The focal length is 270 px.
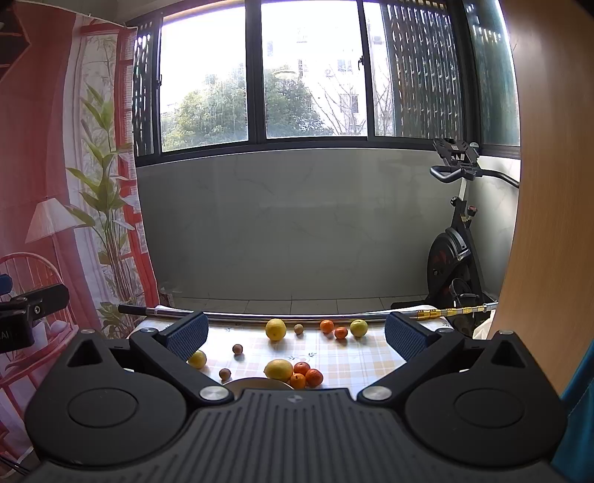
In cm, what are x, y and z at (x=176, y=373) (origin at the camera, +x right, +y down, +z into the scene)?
(-3.2, 3.4, 6.4)

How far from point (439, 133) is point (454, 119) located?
17.9 centimetres

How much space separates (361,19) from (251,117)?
3.433ft

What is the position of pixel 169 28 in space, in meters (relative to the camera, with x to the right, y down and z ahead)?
(-0.964, -1.657, 1.471)

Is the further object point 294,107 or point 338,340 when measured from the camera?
point 294,107

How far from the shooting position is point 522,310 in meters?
0.412

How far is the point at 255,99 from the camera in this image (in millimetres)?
1623

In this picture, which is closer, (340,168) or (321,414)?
(321,414)

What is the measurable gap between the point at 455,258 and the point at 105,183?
1.630m

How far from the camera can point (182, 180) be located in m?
1.681

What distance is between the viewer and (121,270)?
1036 mm

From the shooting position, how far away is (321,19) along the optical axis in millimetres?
1414

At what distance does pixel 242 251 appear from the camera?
5.891ft

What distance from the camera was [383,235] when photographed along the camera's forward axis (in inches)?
66.43

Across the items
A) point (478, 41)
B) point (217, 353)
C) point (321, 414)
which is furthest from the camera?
point (478, 41)

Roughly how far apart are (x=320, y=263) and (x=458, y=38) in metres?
1.940

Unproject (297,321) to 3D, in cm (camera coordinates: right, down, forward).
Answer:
(0.6, 21.4, 76.4)

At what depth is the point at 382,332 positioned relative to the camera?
702 mm

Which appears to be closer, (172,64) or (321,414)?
(321,414)

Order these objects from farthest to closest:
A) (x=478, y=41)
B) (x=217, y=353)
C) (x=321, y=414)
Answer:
(x=478, y=41), (x=217, y=353), (x=321, y=414)

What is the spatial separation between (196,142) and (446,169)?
5.149ft

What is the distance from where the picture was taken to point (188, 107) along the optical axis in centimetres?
167.8

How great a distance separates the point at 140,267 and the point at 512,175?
186.3cm
